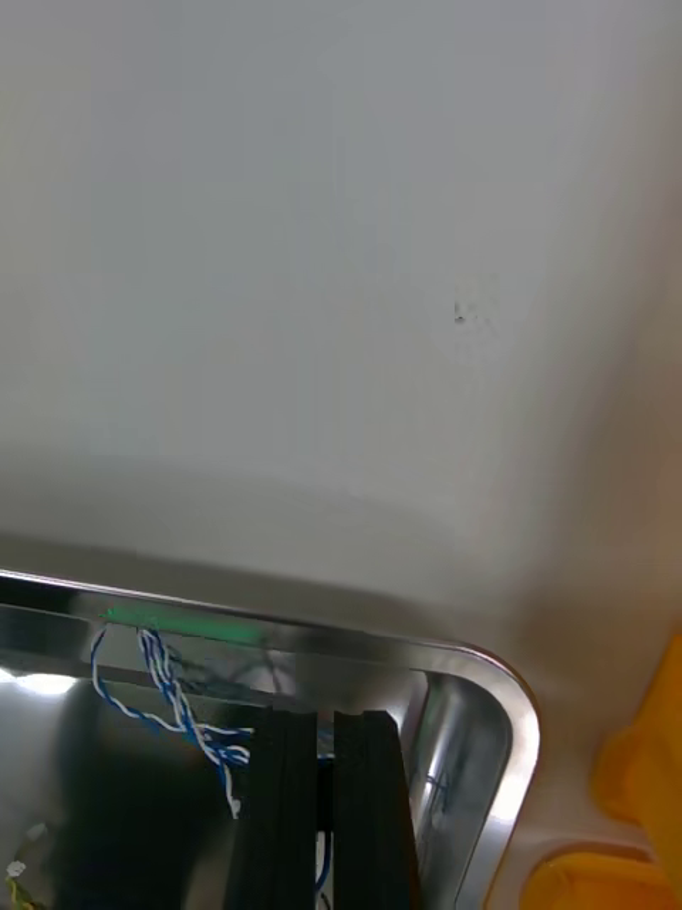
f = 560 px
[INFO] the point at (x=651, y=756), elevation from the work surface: 1.7 cm
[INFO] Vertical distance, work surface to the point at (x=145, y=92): 0.0 cm
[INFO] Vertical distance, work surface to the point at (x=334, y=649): 3.1 cm
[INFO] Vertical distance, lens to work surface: 17.1 cm
